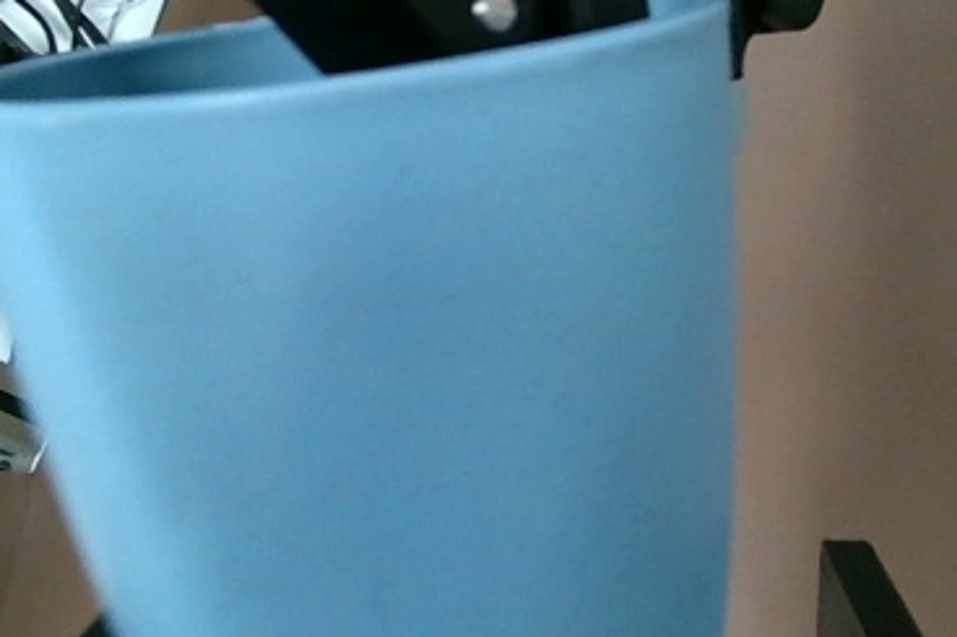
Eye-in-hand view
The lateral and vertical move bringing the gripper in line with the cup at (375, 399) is 0 in to the left and 2 in up.
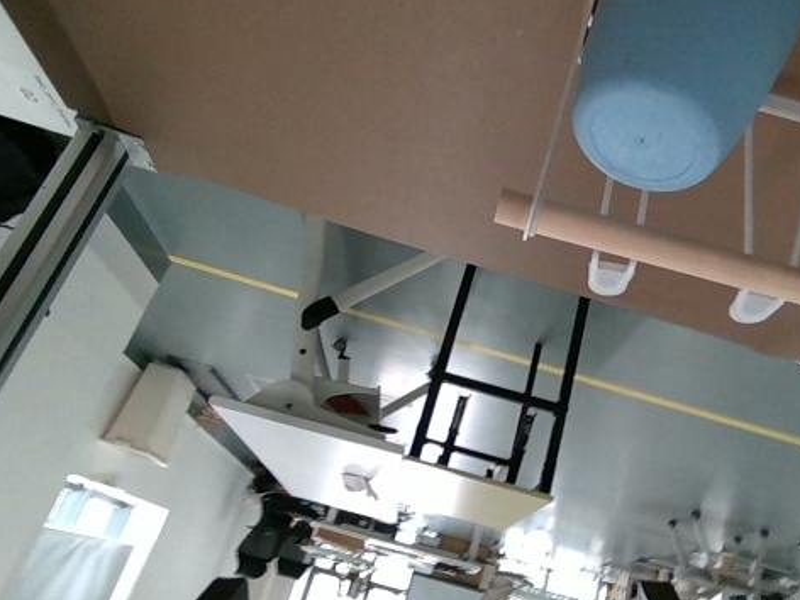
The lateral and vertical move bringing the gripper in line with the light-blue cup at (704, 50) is 3 in to the right and 6 in up.
